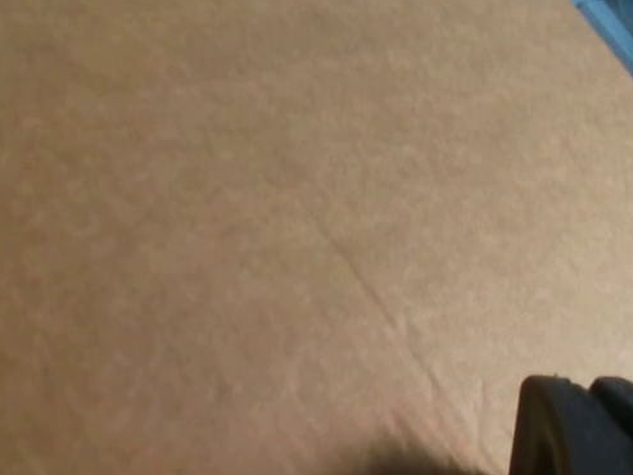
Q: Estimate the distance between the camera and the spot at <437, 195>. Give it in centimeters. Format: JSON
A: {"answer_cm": 16.3}
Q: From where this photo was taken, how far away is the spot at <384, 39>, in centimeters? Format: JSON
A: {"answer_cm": 18.6}
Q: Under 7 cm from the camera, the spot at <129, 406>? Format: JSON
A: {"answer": false}
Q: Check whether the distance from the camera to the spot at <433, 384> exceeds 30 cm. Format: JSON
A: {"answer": false}
